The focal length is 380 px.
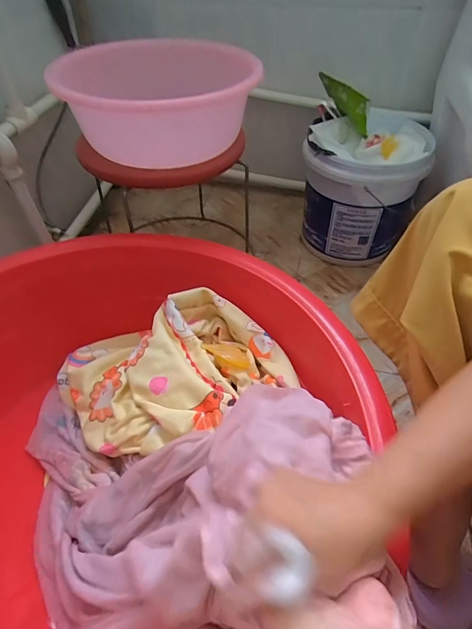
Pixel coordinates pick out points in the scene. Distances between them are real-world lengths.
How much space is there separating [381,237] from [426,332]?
0.59m

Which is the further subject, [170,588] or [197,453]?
[197,453]

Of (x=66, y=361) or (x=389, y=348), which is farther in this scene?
(x=66, y=361)

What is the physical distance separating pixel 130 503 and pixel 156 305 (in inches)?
13.08

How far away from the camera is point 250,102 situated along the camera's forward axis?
92.8cm

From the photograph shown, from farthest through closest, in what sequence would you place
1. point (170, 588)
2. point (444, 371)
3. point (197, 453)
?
point (197, 453) → point (444, 371) → point (170, 588)

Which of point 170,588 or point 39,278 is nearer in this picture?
point 170,588

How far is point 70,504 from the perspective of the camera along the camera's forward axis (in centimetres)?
51.6

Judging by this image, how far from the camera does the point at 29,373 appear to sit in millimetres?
638

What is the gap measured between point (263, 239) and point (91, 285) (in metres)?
0.48

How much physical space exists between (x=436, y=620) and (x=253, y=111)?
1014mm

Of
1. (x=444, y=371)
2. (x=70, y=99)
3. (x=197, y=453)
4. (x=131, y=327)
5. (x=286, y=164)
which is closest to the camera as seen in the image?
(x=444, y=371)

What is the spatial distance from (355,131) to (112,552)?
83.1cm

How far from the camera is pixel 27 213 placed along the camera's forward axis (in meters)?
0.75

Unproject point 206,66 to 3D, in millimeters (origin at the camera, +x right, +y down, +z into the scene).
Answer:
(-52, -446, 683)

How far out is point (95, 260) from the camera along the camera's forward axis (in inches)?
24.10

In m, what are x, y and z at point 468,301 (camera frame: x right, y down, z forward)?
(0.206, -0.011, 0.335)

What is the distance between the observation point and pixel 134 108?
499mm

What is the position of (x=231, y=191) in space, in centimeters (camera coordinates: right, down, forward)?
(-1.5, -35.9, 110.9)

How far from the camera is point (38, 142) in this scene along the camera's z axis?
79.1 centimetres

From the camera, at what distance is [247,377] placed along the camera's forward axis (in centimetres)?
53.9

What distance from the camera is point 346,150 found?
0.74 metres

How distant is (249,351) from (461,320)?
1.033ft
